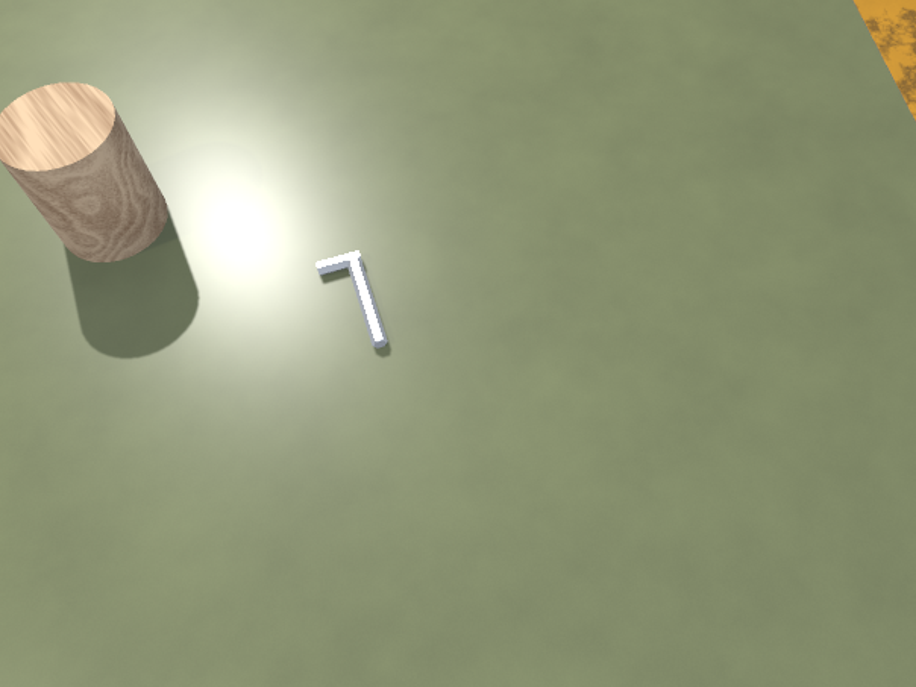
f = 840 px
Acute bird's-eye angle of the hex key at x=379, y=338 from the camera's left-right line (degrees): 72
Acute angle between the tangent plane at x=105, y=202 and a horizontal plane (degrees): 90
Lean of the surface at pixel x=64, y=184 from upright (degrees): 0
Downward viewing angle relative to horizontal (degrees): 60
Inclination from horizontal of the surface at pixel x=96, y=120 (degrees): 0
